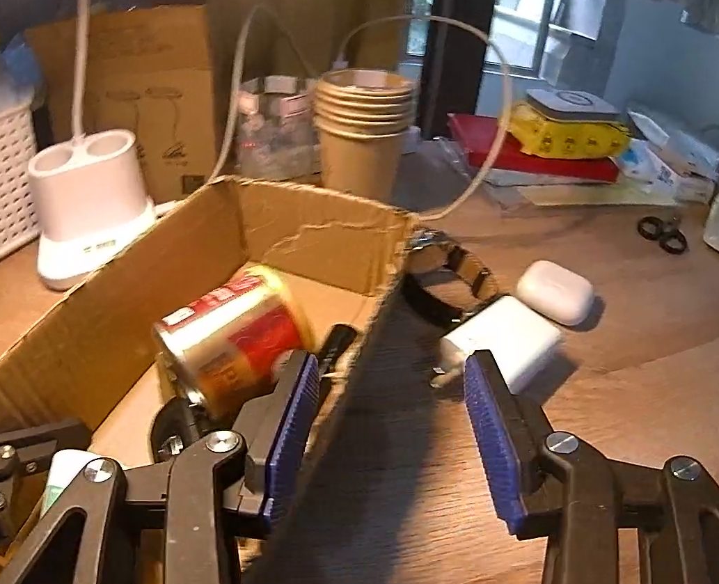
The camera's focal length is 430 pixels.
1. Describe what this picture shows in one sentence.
A gripper with blue-padded jaws is over a wooden table, beside an open cardboard box holding a gold and red can, with a white power adapter, a watch, a small white case, stacked paper cups and other items around it.
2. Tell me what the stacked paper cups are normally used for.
Holding drinks.
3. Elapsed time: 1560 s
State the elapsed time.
1560 s
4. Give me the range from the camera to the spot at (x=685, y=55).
155.2 centimeters.
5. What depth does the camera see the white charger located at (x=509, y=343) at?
21.8 centimeters.
